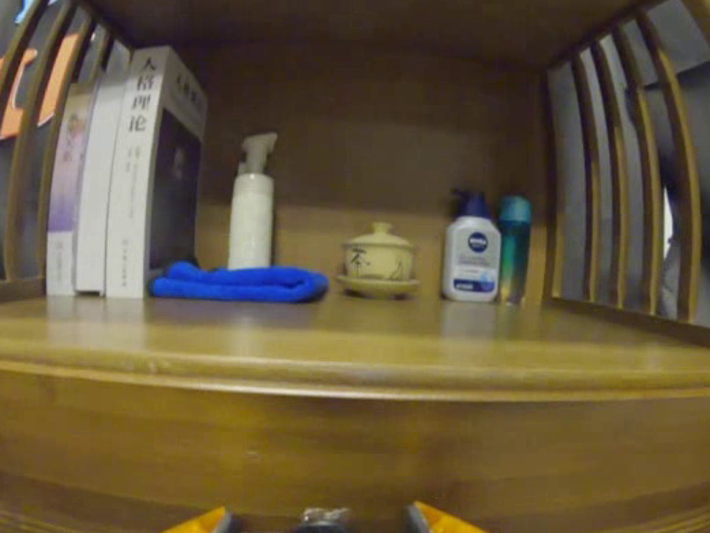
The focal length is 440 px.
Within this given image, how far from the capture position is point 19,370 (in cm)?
13.3

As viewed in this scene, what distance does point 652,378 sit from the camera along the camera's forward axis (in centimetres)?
15.3

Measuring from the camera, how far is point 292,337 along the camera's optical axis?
195 millimetres

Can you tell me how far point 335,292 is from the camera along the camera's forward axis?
0.470 m

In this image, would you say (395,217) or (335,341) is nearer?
(335,341)

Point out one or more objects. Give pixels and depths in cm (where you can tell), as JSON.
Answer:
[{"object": "lidded ceramic cup", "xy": [379, 259], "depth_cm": 42.2}, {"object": "folded blue cloth", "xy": [240, 282], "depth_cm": 35.4}, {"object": "lotion bottle", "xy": [472, 248], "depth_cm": 46.0}, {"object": "countertop", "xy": [322, 341]}, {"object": "white pump bottle", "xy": [252, 205], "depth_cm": 44.9}]

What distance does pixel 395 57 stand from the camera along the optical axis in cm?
51.2

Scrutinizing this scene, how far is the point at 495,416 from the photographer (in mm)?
140

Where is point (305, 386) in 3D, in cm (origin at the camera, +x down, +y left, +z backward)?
(4.6, 1.6, -14.2)

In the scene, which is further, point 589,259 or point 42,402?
point 589,259

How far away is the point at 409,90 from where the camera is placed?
1.676ft

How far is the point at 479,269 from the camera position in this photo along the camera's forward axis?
46.1 cm

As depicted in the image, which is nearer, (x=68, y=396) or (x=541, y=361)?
(x=68, y=396)

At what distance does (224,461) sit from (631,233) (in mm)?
387

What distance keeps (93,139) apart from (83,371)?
29.6cm

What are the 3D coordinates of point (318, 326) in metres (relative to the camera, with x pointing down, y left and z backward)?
(0.037, 0.020, -0.235)

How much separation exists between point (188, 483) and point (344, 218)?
400 millimetres

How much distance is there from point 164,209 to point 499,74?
463 mm
